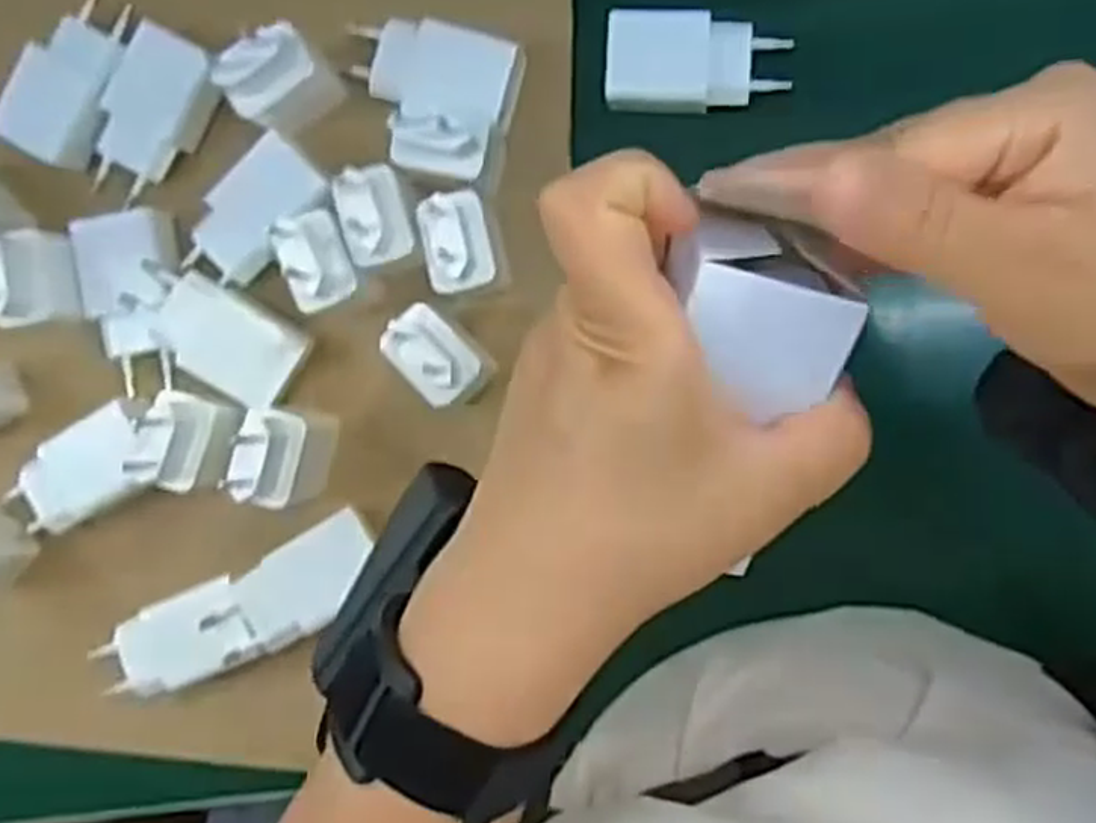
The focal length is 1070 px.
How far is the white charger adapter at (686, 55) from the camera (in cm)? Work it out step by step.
Opposite edges: (604, 49), (793, 49)
True size ≈ 8.3 cm
Apparent size = 793 - 604 = 189 px
Depth = focal length × true size / apparent size = 1070 × 8.3 / 189 = 47.0 cm
